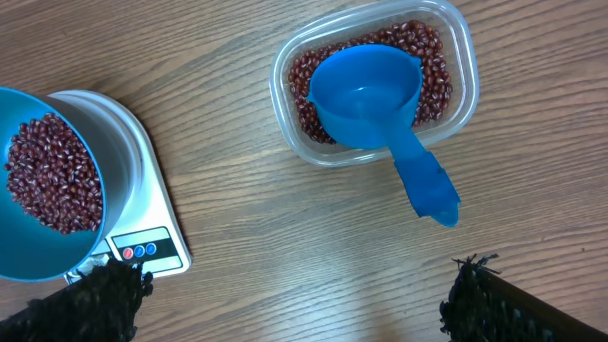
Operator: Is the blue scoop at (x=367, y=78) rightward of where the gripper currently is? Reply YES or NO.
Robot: YES.
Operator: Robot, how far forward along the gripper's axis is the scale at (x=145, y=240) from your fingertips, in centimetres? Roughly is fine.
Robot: 21 centimetres.
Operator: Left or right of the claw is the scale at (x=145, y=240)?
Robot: Left.
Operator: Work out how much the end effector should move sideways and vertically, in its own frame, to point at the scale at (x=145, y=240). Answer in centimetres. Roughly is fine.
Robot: 17 centimetres left, 16 centimetres down.
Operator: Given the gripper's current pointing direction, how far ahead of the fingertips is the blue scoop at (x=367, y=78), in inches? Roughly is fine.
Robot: 9 inches.
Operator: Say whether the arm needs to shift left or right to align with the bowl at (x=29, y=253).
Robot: Left.
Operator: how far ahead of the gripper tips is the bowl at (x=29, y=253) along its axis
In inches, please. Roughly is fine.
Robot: 7 inches.
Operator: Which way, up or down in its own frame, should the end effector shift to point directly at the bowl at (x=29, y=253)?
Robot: Down.
